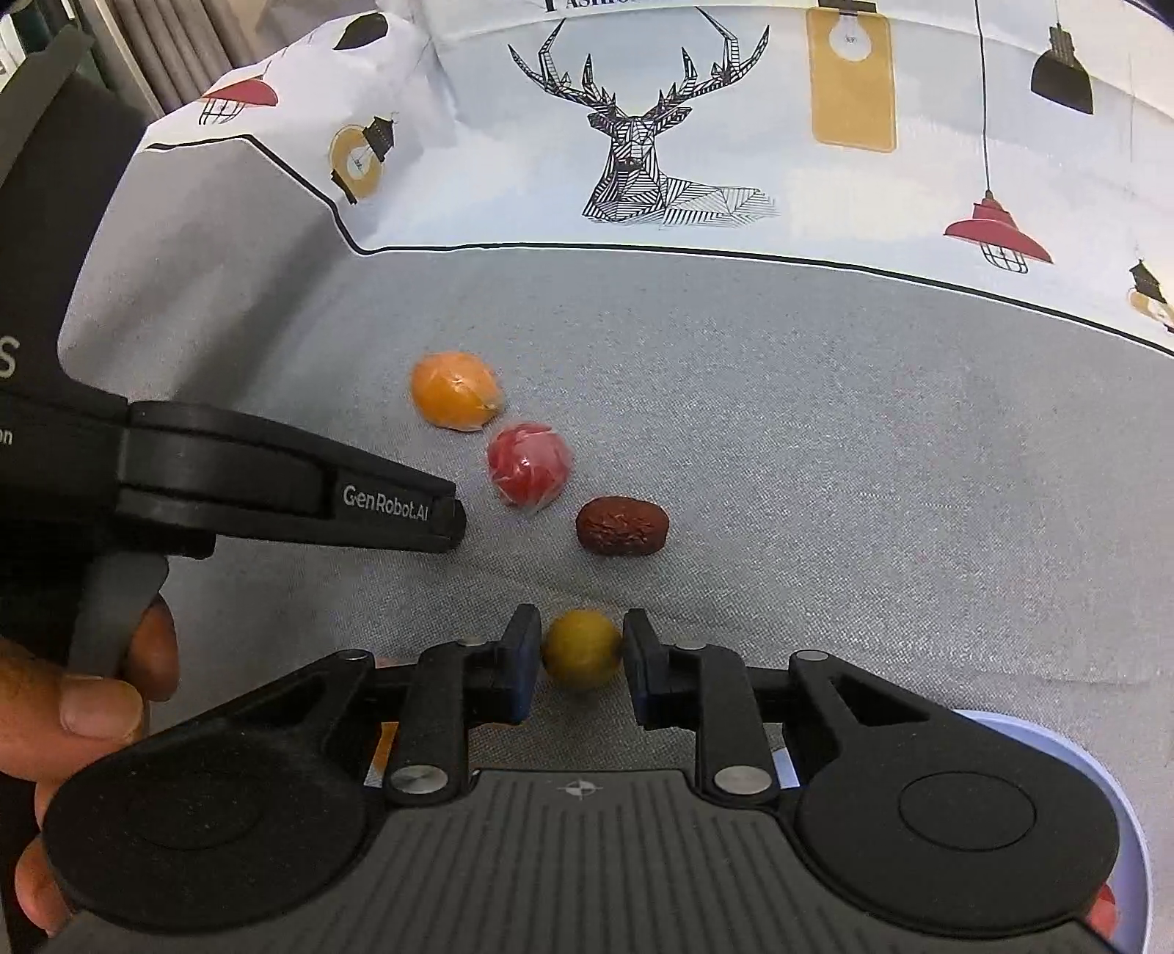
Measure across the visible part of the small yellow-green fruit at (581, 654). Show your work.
Real span ≈ 2.2 cm
Opposite edges: (581, 609), (581, 691)
Apparent span = 691 - 609 = 82 px
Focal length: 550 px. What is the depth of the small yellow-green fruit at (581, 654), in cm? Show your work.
Distance = focal length · real span / apparent span = 550 · 2.2 / 82 = 14.8 cm
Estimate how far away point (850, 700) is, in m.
0.078
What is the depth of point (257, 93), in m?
0.265
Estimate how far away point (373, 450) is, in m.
0.249
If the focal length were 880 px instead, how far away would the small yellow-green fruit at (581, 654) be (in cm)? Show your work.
Distance = focal length · real span / apparent span = 880 · 2.2 / 82 = 23.6 cm
